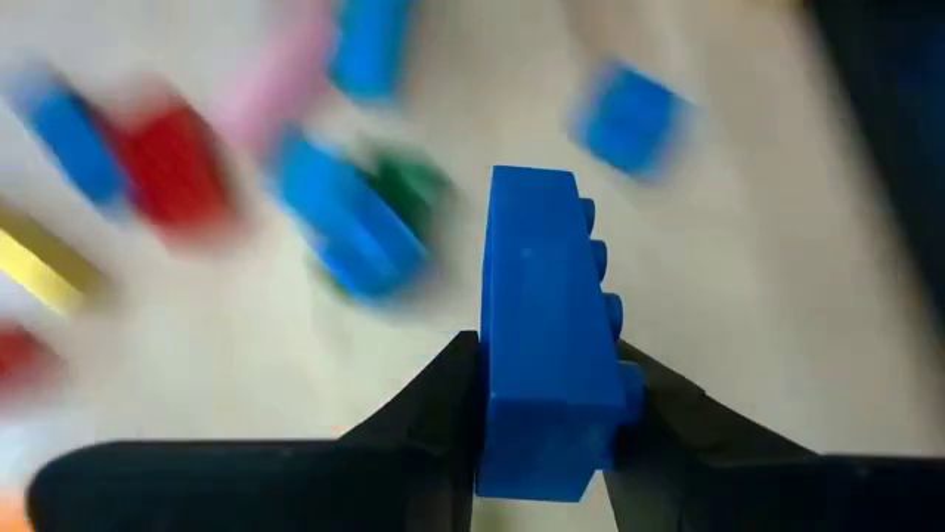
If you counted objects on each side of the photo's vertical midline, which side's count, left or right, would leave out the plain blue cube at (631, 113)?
Left.
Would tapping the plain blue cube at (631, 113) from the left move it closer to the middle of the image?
No.
